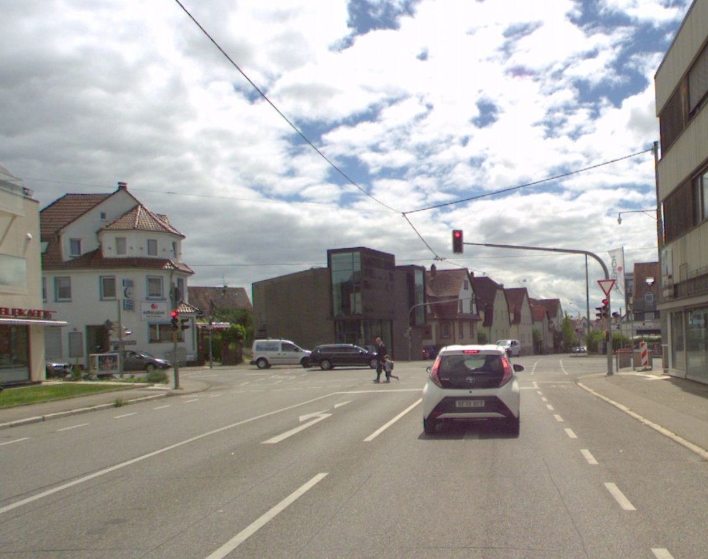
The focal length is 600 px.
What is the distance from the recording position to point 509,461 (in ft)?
23.6

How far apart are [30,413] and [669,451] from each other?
16.0m

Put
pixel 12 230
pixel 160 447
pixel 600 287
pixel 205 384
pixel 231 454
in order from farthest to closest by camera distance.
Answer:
pixel 205 384 > pixel 12 230 > pixel 600 287 > pixel 160 447 > pixel 231 454

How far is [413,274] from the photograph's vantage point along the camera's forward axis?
205 ft

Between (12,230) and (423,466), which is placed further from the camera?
(12,230)

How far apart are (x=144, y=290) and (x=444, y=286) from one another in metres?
35.3

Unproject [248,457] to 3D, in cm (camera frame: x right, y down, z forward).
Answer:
(-133, 241, 865)

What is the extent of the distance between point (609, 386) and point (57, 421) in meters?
14.7

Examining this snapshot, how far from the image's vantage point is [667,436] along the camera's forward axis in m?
8.43

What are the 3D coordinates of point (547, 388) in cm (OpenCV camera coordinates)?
(622, 343, 1838)

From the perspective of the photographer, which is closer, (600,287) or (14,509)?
(14,509)

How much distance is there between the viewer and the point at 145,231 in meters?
50.4

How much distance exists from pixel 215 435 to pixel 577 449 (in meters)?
6.51

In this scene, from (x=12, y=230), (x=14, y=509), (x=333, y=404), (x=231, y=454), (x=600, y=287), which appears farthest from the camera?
(x=12, y=230)

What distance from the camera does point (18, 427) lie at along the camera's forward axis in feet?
50.9

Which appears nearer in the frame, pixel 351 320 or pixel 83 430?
pixel 83 430

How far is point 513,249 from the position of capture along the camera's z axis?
983 inches

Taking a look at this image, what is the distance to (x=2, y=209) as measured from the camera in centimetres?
2447

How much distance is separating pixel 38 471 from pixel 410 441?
4834 mm

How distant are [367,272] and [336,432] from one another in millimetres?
43541

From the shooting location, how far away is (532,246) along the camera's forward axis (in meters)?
24.5

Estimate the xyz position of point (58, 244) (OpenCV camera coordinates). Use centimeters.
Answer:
(-2045, -213, 5147)

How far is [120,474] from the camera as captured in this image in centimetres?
826
